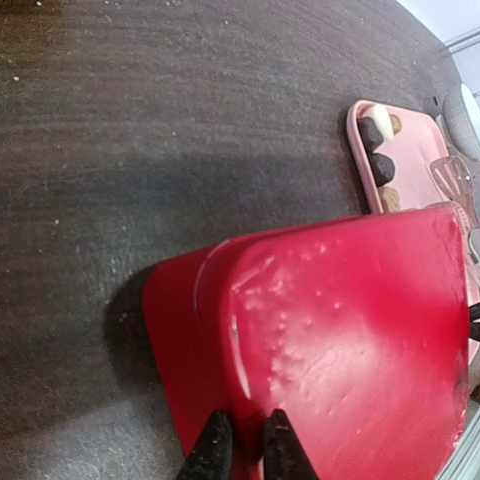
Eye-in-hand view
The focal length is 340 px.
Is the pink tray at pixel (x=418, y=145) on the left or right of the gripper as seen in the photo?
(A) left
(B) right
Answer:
B
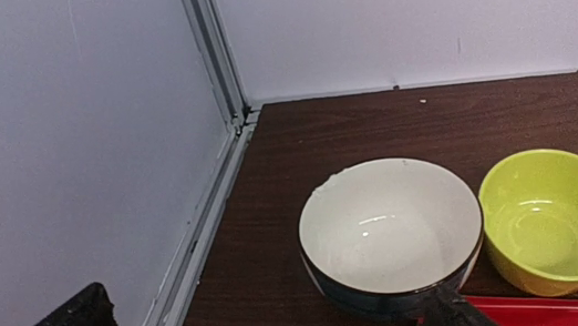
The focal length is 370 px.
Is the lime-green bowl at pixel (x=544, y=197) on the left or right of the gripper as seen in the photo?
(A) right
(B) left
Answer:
A
